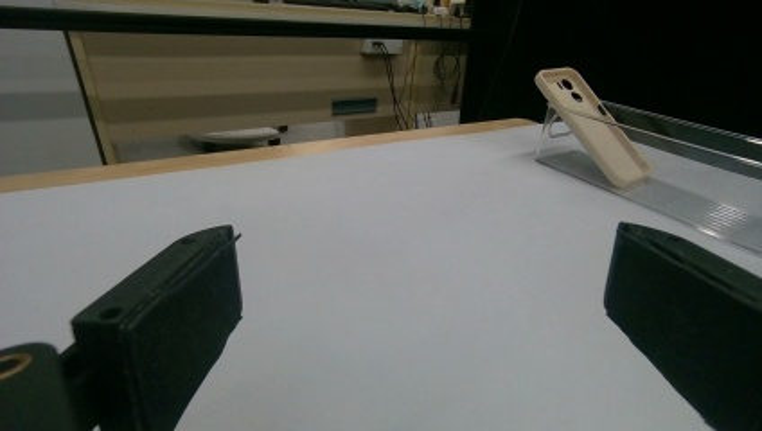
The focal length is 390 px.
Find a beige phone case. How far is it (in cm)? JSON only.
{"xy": [565, 88], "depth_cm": 49.6}
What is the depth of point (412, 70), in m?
1.66
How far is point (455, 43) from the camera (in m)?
1.70
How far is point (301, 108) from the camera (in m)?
1.51
